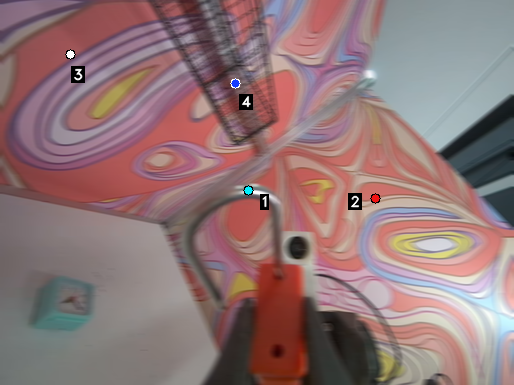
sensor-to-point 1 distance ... 2.6 inches
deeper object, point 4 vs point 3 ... point 4
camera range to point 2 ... 27.8 inches
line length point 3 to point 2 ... 31.6 inches
